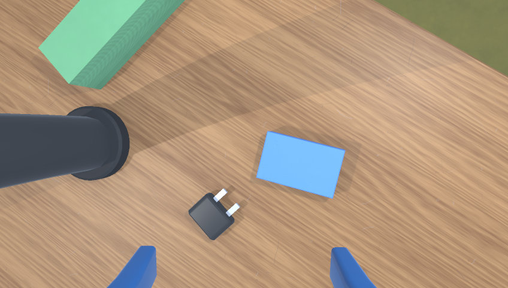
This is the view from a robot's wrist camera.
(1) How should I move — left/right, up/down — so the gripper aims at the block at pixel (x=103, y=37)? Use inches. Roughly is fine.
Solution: left 6, up 4
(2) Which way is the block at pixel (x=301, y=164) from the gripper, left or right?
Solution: right
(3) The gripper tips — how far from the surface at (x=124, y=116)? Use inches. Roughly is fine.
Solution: 15
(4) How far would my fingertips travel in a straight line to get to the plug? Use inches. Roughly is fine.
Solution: 12
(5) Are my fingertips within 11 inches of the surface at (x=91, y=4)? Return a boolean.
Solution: false
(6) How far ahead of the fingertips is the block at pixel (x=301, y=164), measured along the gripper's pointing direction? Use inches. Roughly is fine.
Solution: 10
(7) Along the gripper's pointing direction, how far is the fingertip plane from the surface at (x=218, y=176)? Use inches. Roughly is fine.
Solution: 12
